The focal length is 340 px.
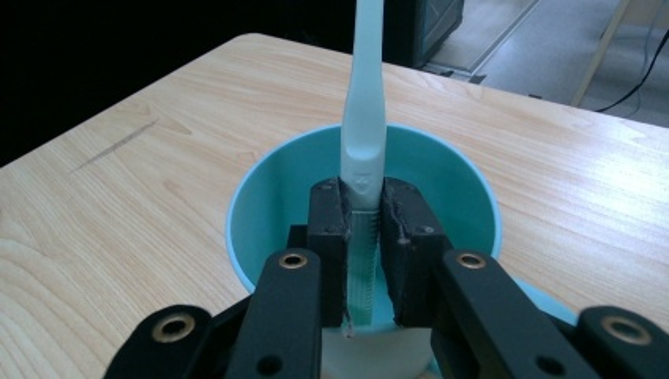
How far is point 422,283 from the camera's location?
77mm

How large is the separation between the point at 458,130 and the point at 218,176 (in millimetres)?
202

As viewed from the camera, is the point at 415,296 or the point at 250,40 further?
the point at 250,40

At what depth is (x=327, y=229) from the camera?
0.077 meters

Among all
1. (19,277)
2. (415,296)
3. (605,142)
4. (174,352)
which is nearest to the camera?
(174,352)

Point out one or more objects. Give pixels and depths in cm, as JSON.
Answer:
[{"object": "white plastic toothbrush", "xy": [365, 119], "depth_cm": 9.2}, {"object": "round teal cup", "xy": [261, 206], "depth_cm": 13.6}]

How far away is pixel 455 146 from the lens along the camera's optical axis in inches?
10.74

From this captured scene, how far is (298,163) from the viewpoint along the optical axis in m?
0.144

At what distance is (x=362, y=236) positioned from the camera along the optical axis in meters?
0.100

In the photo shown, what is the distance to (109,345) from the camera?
0.627 ft

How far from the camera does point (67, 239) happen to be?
0.818ft

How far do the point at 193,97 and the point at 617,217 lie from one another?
38.5 cm

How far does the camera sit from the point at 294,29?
4.461 feet

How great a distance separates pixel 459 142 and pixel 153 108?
311mm

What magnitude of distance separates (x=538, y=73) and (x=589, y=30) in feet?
1.737

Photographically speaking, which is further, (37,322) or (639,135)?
(639,135)

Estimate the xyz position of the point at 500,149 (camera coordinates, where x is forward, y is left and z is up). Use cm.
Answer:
(26.6, -13.0, 3.1)

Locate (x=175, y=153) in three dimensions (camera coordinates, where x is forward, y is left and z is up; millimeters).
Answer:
(306, 141, 31)
